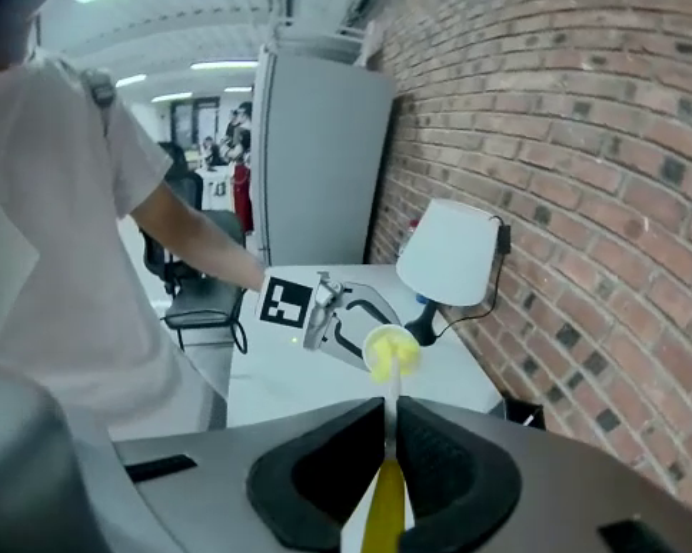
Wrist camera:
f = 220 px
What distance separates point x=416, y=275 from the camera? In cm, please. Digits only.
41.1
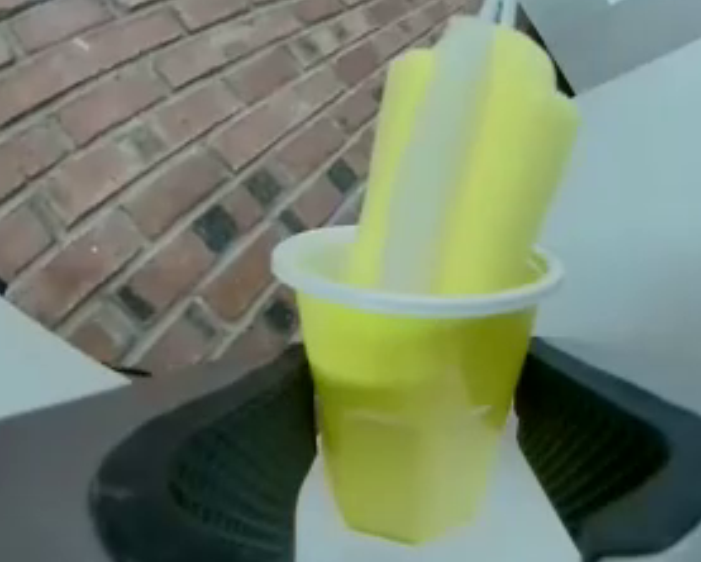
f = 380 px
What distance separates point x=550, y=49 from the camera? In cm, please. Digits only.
94.0
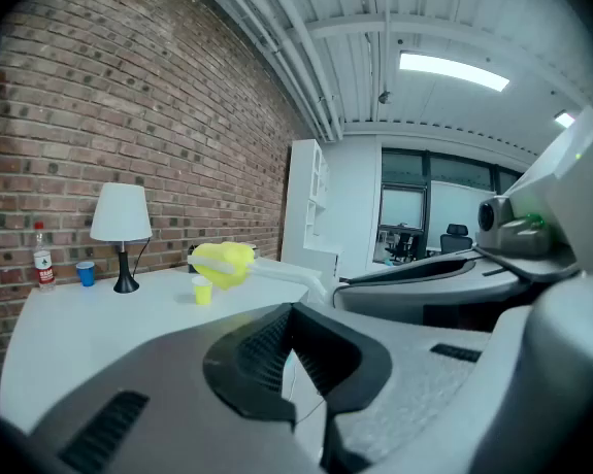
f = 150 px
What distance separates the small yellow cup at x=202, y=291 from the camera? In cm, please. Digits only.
43.3
